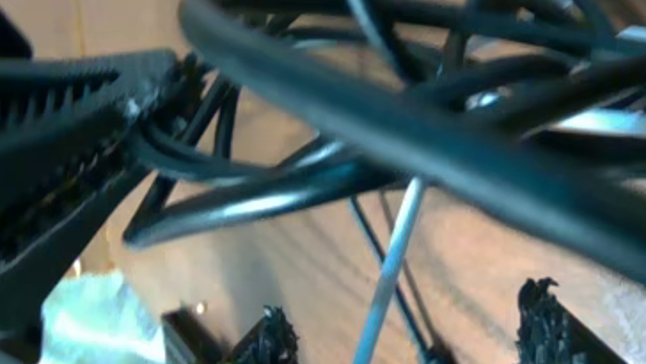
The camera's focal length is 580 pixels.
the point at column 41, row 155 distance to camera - 144 millimetres
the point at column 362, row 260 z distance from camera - 263 millimetres
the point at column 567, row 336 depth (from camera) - 76 millimetres
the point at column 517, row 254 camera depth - 179 millimetres
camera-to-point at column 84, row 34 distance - 785 millimetres
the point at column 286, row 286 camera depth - 344 millimetres
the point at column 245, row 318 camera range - 416 millimetres
